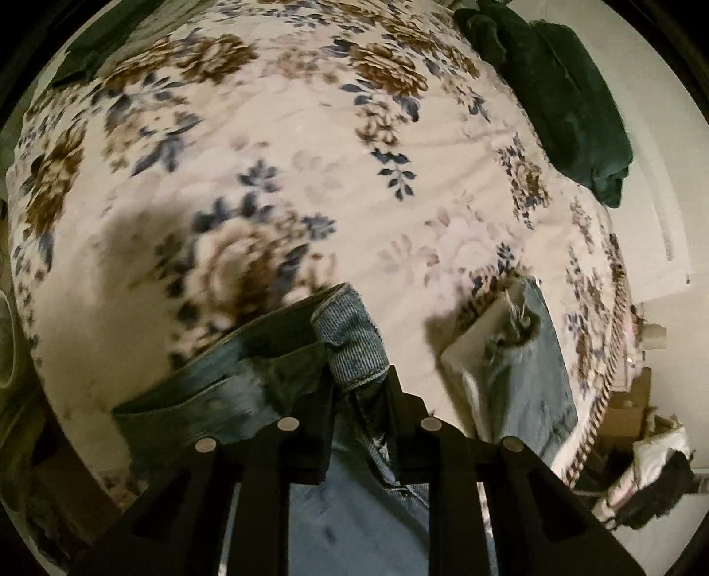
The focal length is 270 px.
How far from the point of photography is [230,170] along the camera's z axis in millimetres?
240

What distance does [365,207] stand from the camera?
0.29 m

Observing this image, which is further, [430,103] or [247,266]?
[430,103]

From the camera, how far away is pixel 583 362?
47.9cm

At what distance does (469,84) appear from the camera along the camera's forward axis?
44.0 cm

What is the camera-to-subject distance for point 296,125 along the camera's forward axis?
0.888 feet

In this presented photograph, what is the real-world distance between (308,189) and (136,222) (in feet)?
0.62

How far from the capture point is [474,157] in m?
0.39

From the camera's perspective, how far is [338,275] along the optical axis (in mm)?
271

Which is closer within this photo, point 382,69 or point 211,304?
point 211,304

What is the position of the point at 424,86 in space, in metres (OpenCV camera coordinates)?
(0.117, -0.388, 0.369)

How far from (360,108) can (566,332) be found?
56.6 cm

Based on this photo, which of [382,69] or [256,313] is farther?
[382,69]

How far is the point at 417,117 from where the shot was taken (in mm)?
347

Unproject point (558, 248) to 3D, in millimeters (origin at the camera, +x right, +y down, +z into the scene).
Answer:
(436, -114, 475)

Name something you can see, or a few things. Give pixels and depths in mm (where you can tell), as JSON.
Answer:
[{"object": "floral bedspread", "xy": [310, 155], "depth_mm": 274}, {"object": "pants", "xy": [527, 363], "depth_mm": 243}, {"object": "dark green folded garment", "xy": [572, 102]}]

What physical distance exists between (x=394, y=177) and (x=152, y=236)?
0.28 meters

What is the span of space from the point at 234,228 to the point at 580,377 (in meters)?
0.72
